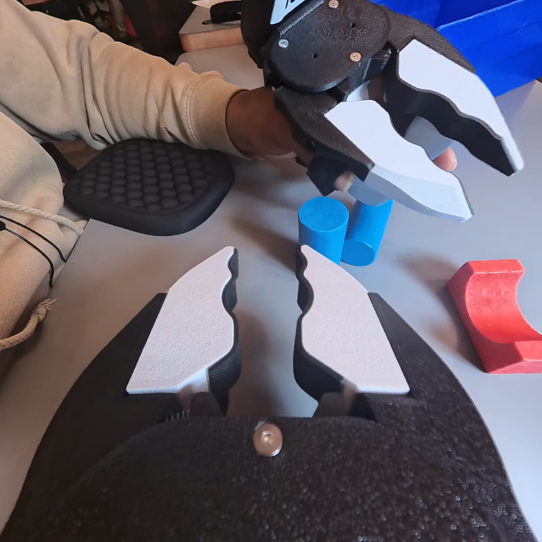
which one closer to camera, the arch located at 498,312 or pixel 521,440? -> pixel 521,440
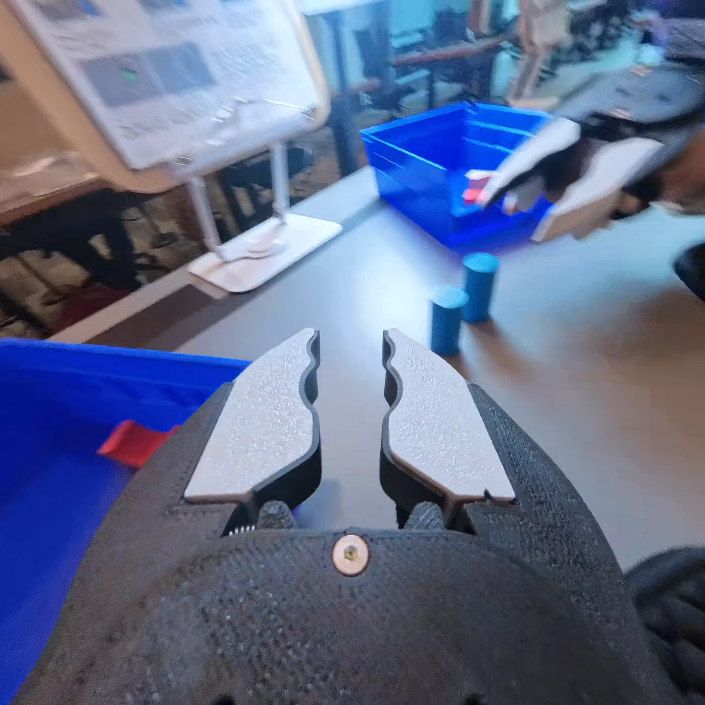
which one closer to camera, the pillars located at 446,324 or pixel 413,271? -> pillars located at 446,324
